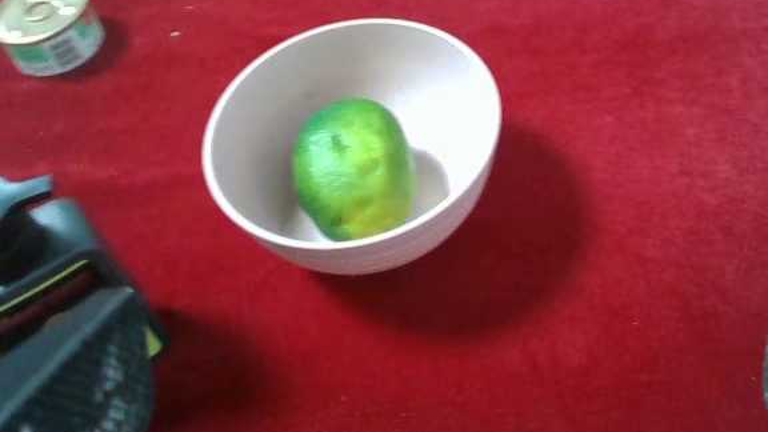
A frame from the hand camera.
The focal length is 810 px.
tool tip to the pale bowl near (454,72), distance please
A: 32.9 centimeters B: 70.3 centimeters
A: 32.9 centimeters
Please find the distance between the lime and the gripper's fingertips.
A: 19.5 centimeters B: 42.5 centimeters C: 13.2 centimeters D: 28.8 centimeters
D: 28.8 centimeters
